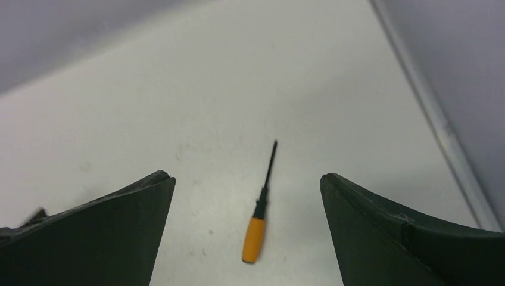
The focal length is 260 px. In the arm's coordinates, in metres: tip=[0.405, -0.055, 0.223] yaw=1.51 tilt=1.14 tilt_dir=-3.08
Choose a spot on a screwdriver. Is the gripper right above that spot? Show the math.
Screwdriver: at (253, 241)
Spot straight below the gripper: (288, 193)
Gap right in the image ≈ -0.044 m
Gap up in the image ≈ -0.061 m
Image right, in the arm's axes = (cos(yaw), sin(yaw)) = (cos(1.51), sin(1.51)) = (0.061, 0.998)
Image up, in the arm's axes = (-sin(yaw), cos(yaw)) = (-0.998, 0.061)
Move = gap right × image right + gap up × image up = -0.044 × (0.061, 0.998) + (-0.061) × (-0.998, 0.061) = (0.058, -0.048) m
Target = tip + move = (0.405, -0.055) + (0.058, -0.048) = (0.463, -0.103) m
Length of the move = √(0.058² + (-0.048)²) = 0.075 m
Lined up (within 0.02 m)? 0.075 ≥ 0.02, so no
